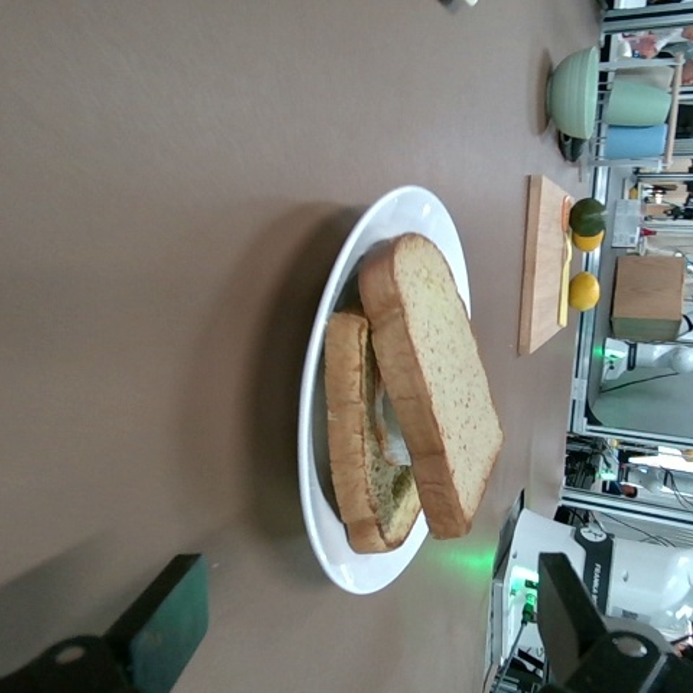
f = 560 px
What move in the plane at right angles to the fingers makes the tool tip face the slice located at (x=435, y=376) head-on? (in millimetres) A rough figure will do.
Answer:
22 mm to the right and 43 mm up in the end effector's frame.
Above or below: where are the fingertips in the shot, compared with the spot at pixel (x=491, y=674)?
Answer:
The fingertips appear above the spot at pixel (x=491, y=674) in the shot.
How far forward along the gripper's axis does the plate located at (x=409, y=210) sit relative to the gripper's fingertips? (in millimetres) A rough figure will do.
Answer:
149 mm.
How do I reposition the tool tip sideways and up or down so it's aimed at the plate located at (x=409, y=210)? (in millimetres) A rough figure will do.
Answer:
Shift it 10 mm to the right and 127 mm up.
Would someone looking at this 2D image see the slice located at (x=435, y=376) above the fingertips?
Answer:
Yes.
